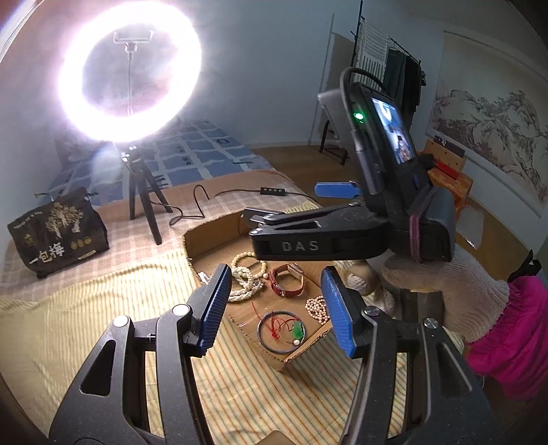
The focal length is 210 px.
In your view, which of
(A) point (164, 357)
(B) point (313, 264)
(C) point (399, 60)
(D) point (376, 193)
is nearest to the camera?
(A) point (164, 357)

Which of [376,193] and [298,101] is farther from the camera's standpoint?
[298,101]

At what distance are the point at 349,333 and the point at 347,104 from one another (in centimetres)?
10.9

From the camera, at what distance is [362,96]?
0.093 m

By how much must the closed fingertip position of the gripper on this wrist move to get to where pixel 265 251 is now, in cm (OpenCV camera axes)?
(-0.5, -1.2, -0.1)

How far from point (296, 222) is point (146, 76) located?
1.167ft

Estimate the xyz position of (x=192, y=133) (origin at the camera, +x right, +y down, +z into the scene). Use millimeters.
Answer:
(-479, -485, 1116)

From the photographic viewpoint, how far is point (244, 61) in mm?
1358

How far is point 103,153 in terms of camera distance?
30.90 inches

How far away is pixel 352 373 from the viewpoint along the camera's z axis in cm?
22.6

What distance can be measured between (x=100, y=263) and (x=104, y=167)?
1.964ft

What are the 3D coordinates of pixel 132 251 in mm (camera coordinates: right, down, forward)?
(-291, 73, 360)

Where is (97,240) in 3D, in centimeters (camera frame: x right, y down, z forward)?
(-36.2, 5.1, 31.7)

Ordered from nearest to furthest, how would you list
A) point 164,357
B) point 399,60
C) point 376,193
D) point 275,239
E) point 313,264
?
1. point 164,357
2. point 376,193
3. point 275,239
4. point 313,264
5. point 399,60

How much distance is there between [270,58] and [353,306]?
76.40 inches

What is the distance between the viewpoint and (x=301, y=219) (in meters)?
0.142

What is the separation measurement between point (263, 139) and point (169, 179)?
4.712ft

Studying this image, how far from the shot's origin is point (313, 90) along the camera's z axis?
1838 millimetres

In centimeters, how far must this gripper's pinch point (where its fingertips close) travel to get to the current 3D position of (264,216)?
4.2

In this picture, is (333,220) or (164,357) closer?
(164,357)

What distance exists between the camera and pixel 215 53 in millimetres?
1199

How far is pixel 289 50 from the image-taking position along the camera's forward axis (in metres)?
1.456

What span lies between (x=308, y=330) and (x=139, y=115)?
452 mm

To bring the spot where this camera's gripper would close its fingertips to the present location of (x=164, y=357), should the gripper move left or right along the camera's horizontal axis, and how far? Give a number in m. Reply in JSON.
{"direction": "left", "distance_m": 0.037}

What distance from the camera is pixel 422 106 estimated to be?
228.1cm

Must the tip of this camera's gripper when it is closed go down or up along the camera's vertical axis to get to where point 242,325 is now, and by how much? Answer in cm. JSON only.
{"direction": "down", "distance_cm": 12.6}

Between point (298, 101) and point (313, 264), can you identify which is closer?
point (313, 264)
